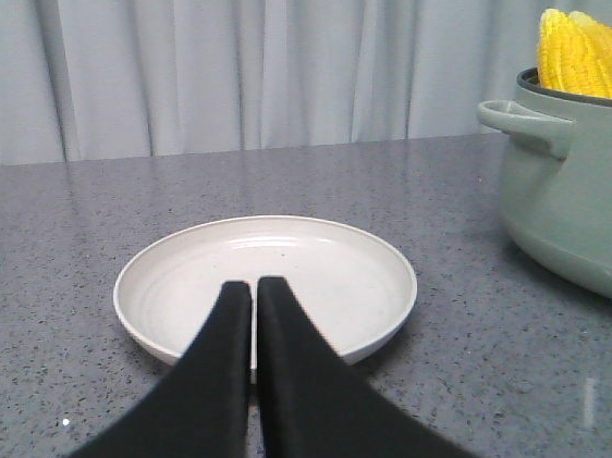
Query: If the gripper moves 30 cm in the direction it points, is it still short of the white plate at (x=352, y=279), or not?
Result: nope
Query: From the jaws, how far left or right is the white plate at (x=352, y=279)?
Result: Lining my fingers up with the white plate at (x=352, y=279) takes a sideways move of 3.1 in right.
